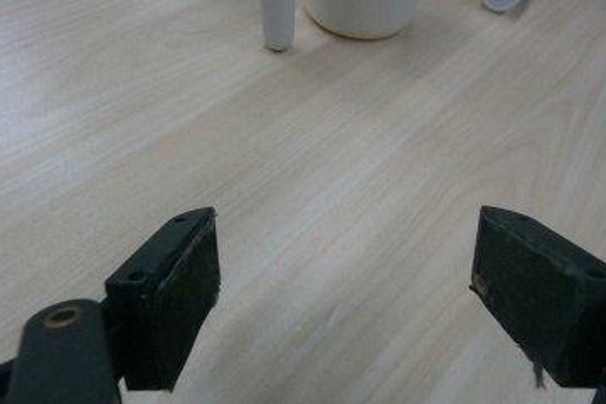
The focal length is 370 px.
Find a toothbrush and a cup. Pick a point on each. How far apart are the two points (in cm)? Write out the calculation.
Toothbrush: at (278, 21), depth ≈ 19.1 cm
Cup: at (361, 17), depth ≈ 20.6 cm
Difference across the image ≈ 4.6 cm
Depth difference = 20.6 - 19.1 = 1.5 cm
Straight-line distance = √(difference across the image² + depth difference²) = √(4.6² + 1.5²) = 4.8 cm
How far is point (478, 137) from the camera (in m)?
0.18
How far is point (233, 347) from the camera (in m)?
0.12
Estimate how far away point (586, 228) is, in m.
0.15
